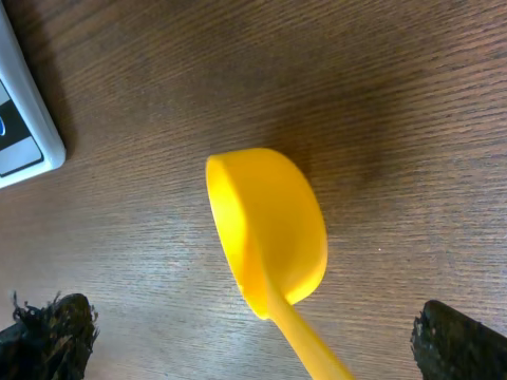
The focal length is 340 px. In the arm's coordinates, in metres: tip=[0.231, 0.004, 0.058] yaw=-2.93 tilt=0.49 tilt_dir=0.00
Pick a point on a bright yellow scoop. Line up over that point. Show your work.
Bright yellow scoop: at (268, 221)
Where the gripper would land: (292, 271)
Error right in the picture ≈ -0.011 m
Error up in the picture ≈ 0.016 m
Picture right, in the arm's axes = (cos(yaw), sin(yaw)) = (cos(-2.93), sin(-2.93)) = (-0.978, -0.210)
Picture up, in the arm's axes = (-sin(yaw), cos(yaw)) = (0.210, -0.978)
Move = error right · picture right + error up · picture up = -0.011 · (-0.978, -0.210) + 0.016 · (0.210, -0.978) = (0.014, -0.013) m
New position = tip + move = (0.231, 0.004) + (0.014, -0.013) = (0.245, -0.009) m
Distance to move = √(0.014² + (-0.013)²) = 0.019 m
Lined up before the move (within 0.02 m)? 0.019 < 0.02, so yes
